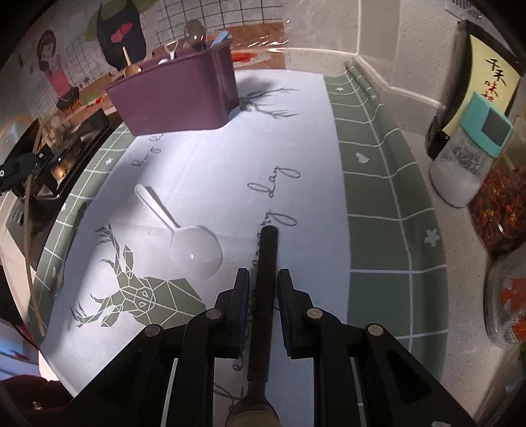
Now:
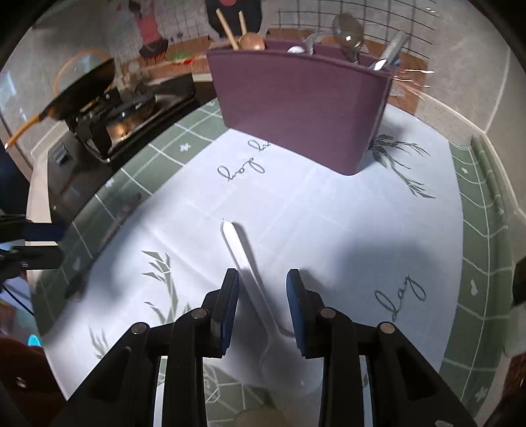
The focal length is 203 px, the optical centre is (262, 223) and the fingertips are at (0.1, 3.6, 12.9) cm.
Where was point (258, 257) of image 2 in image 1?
[161, 197]
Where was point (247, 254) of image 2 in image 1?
[154, 197]
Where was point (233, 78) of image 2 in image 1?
[126, 99]
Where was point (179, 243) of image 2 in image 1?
[114, 213]
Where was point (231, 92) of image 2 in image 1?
[132, 111]
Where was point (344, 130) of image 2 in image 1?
[203, 101]
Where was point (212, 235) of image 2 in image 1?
[134, 197]
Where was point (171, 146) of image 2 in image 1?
[99, 164]
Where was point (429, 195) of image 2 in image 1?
[291, 114]
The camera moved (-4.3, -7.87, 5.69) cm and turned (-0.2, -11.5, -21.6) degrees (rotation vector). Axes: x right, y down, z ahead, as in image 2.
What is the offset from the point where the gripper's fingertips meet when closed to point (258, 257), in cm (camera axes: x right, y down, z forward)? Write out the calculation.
Match in image 1: (161, 197)
Lens distortion: too large to triangulate
Depth ≈ 14.1 cm
Right of the camera = (x − centre x) × depth / focal length = (258 − 262) × 14.1 / 203 = -0.3 cm
Down from the camera = (y − centre y) × depth / focal length = (257 − 223) × 14.1 / 203 = 2.4 cm
Offset = (right, down, depth) − fingertips = (-0.3, 2.4, 14.1) − (0.1, 3.6, 12.9) = (-0.4, -1.2, 1.2) cm
Would the fingertips close on that exact spot? maybe
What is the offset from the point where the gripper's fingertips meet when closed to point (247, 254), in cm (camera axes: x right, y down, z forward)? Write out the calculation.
Match in image 1: (154, 197)
Lens distortion: too large to triangulate
Depth ≈ 14.3 cm
Right of the camera = (x − centre x) × depth / focal length = (247 − 262) × 14.3 / 203 = -1.1 cm
Down from the camera = (y − centre y) × depth / focal length = (254 − 223) × 14.3 / 203 = 2.2 cm
Offset = (right, down, depth) − fingertips = (-1.1, 2.2, 14.3) − (0.1, 3.6, 12.9) = (-1.2, -1.4, 1.4) cm
Would the fingertips close on that exact spot? no
